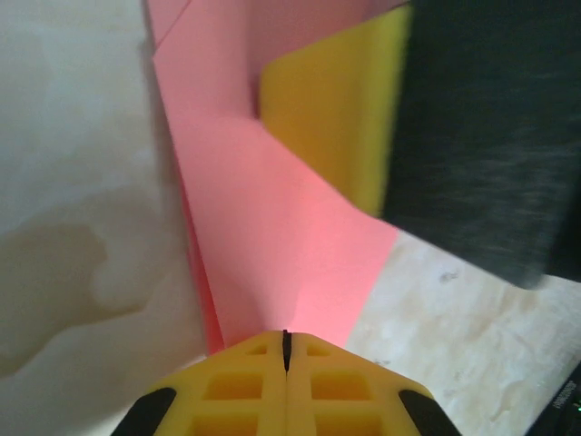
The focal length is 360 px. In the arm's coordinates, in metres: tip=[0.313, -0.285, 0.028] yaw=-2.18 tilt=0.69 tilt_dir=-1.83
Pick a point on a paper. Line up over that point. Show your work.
Paper: pixel (272, 227)
Spot straight below the gripper: (256, 327)
Offset right in the picture: about 0.006 m
Offset up in the picture: about 0.030 m
Picture right, in the arm's axes = (cos(yaw), sin(yaw)) = (cos(-2.18), sin(-2.18)) = (-0.572, -0.820)
Picture up, in the arm's axes = (-sin(yaw), cos(yaw)) = (0.820, -0.572)
Move = offset right * picture right + offset up * picture up = 0.006 * (-0.572, -0.820) + 0.030 * (0.820, -0.572) = (0.021, -0.022) m
Goal = tip + move = (0.313, -0.285) + (0.021, -0.022) = (0.334, -0.307) m
Distance to move = sqrt(0.021^2 + (-0.022)^2) = 0.030 m
Already lined up (within 0.02 m)? 0.030 >= 0.02, so no
